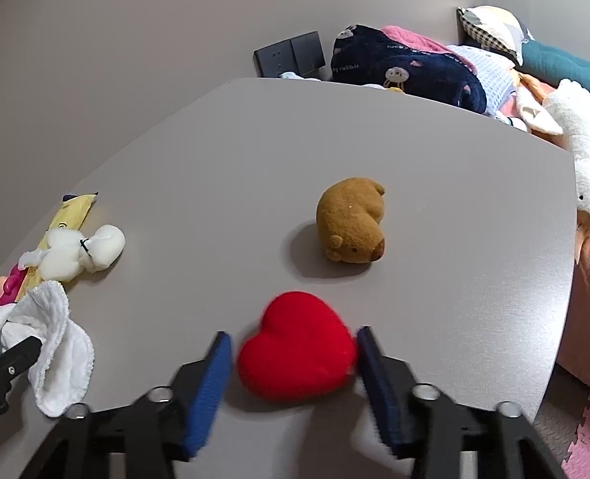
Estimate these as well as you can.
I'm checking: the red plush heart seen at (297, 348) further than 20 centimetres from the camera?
No
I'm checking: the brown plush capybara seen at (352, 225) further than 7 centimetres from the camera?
Yes
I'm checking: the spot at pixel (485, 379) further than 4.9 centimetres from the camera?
Yes
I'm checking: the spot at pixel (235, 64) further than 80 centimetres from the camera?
No
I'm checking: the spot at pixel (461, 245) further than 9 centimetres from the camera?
Yes
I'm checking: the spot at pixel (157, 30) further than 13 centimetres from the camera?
Yes
